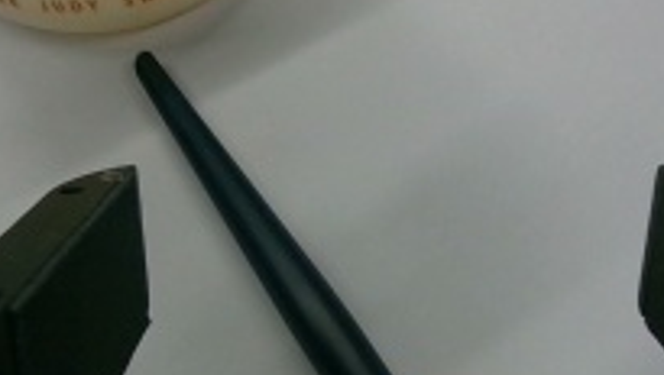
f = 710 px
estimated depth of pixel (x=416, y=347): 15.7 centimeters
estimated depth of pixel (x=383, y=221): 16.9 centimeters
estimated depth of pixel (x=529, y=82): 18.3 centimeters
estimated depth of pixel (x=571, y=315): 15.9 centimeters
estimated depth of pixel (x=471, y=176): 17.3 centimeters
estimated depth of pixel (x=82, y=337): 7.9 centimeters
